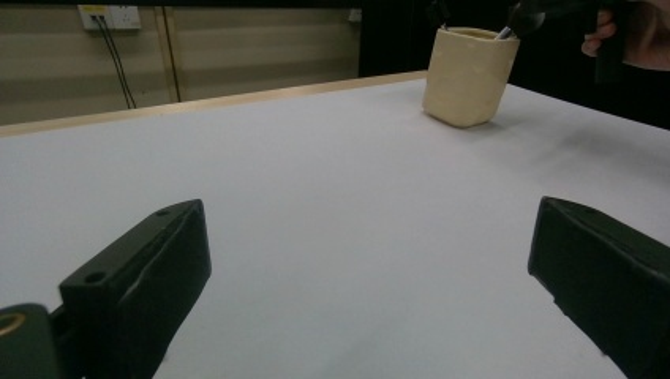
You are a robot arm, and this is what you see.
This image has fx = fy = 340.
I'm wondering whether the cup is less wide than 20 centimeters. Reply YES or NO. YES
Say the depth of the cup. 39.4 centimeters
